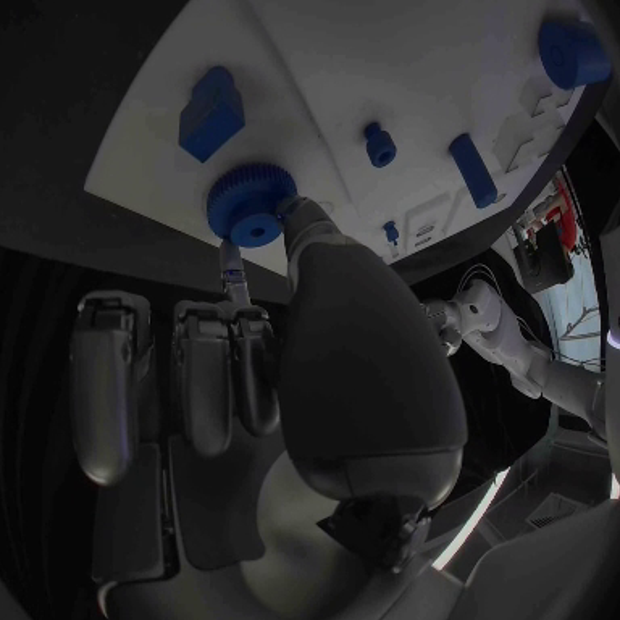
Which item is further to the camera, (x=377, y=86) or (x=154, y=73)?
(x=377, y=86)

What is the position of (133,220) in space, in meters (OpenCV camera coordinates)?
(-0.125, -0.049, 0.113)

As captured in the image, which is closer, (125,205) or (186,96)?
(186,96)

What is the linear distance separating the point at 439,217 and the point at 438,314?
218 mm

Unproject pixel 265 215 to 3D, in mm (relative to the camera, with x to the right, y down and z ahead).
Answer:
(-25, -44, 117)

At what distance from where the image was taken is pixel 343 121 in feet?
0.271

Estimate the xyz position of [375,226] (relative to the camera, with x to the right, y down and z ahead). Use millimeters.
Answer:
(74, -72, 227)

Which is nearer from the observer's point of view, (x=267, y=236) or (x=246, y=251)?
(x=267, y=236)

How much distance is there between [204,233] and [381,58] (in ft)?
0.482

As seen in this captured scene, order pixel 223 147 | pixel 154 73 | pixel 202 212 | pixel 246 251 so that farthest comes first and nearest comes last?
pixel 246 251
pixel 202 212
pixel 223 147
pixel 154 73

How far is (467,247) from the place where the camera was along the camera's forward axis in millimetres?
487

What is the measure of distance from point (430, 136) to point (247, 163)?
10.9cm

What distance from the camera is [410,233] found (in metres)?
0.249

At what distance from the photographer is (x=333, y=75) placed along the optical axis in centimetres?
6.1

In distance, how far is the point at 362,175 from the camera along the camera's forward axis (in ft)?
0.398

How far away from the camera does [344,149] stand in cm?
9.9

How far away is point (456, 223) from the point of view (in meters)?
0.269

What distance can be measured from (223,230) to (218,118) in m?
0.081

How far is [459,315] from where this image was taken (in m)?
0.413

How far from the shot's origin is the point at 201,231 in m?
0.145

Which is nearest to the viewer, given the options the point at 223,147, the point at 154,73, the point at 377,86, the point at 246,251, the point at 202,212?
the point at 154,73

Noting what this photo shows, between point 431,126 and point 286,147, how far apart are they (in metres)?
0.084

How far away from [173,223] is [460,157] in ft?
0.645
